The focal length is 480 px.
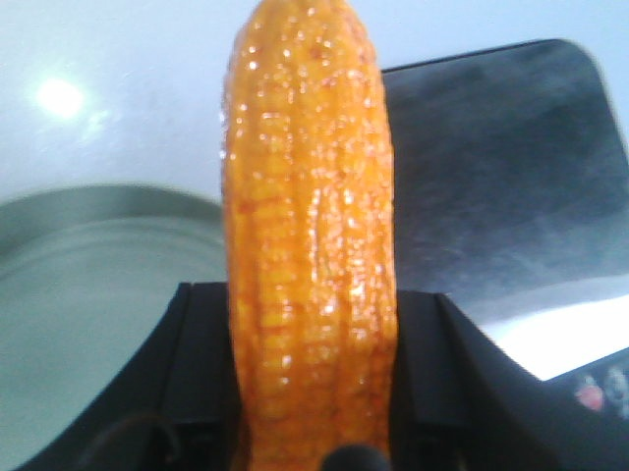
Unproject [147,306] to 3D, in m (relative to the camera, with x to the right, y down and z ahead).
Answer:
(-0.067, 0.037, 0.192)

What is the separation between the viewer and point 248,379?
8.7 cm

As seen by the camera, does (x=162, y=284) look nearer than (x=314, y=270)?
No

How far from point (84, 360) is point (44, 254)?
43mm

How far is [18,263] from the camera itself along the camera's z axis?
0.18 m

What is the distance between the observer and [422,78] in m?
0.21

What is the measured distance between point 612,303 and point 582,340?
0.02 metres

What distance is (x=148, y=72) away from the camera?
220mm

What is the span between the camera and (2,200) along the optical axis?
0.17m

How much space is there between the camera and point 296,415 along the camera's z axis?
0.09 metres

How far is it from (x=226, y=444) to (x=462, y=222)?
14.5 cm

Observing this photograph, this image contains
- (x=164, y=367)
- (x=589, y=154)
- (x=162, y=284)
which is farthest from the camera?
(x=589, y=154)

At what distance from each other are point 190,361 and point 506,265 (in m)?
0.15

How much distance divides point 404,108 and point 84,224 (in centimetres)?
13.5

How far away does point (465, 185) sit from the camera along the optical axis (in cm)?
20.1

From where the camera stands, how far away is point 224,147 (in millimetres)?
93

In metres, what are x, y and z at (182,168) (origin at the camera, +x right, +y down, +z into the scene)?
(-0.059, -0.020, 0.214)

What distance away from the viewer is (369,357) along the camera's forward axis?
9.0cm

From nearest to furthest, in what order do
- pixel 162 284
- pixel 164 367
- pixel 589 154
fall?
pixel 164 367 < pixel 162 284 < pixel 589 154

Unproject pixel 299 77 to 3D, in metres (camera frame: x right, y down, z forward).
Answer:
(-0.003, -0.025, 0.089)

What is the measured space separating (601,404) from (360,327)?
0.18m

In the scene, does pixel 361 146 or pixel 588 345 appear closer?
pixel 361 146

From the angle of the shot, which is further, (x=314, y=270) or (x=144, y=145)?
(x=144, y=145)
